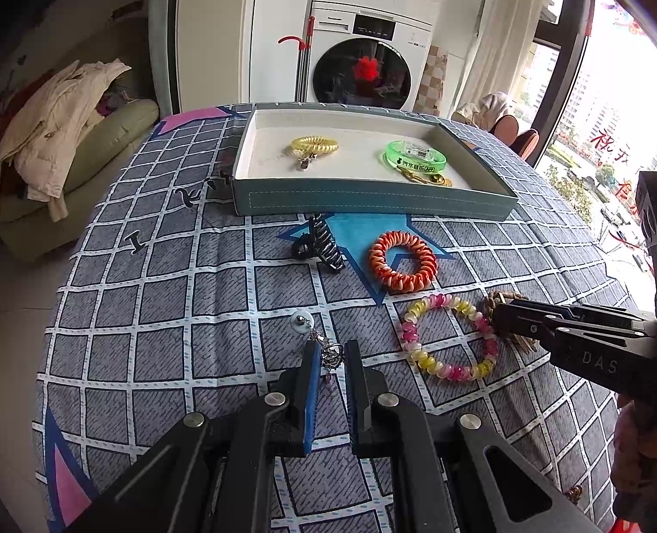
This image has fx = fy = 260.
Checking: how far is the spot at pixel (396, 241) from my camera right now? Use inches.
Approximately 7.8 in.
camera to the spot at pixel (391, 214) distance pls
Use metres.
Roughly 0.232 m from the viewpoint.
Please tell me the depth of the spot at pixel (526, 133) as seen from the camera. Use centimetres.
Roughly 77.6 cm from the viewpoint.
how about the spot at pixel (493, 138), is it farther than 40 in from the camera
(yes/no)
no
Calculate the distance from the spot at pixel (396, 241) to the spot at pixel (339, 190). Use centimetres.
Around 6.0 cm.
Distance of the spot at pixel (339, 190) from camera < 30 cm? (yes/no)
yes
